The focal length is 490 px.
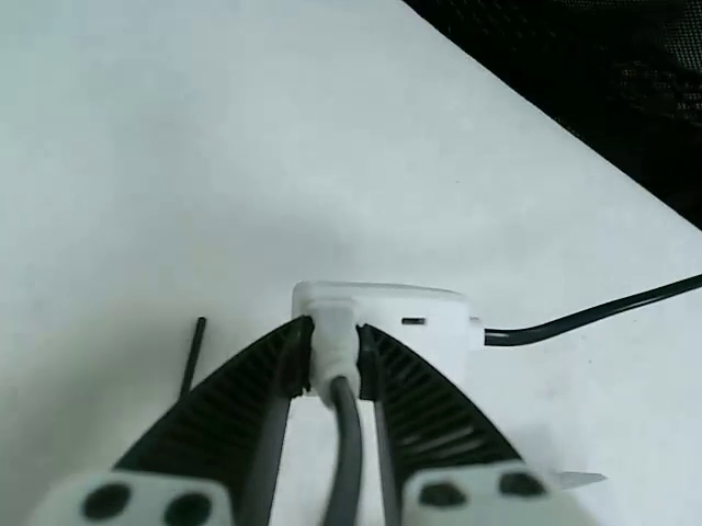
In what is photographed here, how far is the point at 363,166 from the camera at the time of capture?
0.253 metres

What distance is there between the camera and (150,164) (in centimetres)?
23.1

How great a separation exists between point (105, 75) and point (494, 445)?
0.251m

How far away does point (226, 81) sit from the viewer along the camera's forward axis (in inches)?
10.12

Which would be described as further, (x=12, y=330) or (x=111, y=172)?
(x=111, y=172)

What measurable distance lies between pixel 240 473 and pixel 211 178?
180mm

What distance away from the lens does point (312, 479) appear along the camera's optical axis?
0.641 feet

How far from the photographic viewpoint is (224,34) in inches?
10.54

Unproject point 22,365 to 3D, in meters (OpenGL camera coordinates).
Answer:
(-0.131, -0.039, -0.191)

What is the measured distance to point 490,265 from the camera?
245 mm

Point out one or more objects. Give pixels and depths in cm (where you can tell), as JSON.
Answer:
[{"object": "thin black lead", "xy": [592, 313]}, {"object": "white socket block", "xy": [384, 305]}, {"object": "white plug", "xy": [332, 355], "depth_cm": 11.9}]

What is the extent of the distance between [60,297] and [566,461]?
224 mm

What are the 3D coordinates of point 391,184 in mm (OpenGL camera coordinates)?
(15, 40, -253)

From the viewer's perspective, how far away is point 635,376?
0.780 feet

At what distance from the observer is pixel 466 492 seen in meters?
0.074

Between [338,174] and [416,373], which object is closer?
[416,373]

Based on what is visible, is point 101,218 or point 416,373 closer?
point 416,373

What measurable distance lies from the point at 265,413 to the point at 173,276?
0.137m
